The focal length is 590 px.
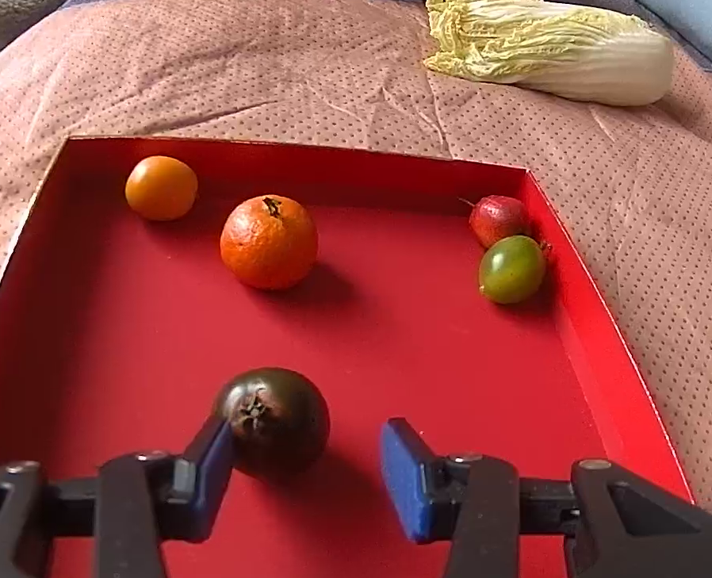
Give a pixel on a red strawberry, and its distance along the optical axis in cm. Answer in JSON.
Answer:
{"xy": [498, 219], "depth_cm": 28.0}

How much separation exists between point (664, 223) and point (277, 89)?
0.264m

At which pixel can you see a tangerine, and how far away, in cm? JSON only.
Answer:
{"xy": [269, 242], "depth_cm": 23.1}

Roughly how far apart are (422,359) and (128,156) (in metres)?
0.167

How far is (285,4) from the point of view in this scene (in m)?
0.446

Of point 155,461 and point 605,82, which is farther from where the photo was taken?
point 605,82

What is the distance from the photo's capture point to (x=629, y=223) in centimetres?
33.5

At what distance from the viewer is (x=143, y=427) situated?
0.632 feet

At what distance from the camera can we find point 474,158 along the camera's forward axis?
0.351 meters

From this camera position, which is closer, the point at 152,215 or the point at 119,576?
the point at 119,576

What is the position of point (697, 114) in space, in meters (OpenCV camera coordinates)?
(0.310, -0.155, 0.452)

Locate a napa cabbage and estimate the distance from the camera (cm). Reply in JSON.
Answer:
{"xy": [551, 47], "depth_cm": 40.3}

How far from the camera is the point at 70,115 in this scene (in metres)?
0.307

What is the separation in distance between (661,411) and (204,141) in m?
0.248

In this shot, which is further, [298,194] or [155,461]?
[298,194]

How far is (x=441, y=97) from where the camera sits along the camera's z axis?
1.263ft

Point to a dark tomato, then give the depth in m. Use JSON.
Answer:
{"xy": [277, 426], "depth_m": 0.149}

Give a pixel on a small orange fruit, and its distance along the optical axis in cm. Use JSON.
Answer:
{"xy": [161, 186], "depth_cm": 25.1}

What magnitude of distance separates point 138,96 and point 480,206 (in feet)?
0.695

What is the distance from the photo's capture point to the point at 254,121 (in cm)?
33.5

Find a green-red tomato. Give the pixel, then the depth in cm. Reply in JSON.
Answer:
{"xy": [512, 270], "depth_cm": 25.9}

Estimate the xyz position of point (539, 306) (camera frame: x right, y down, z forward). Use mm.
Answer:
(88, 8, 272)

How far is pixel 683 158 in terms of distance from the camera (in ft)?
1.312
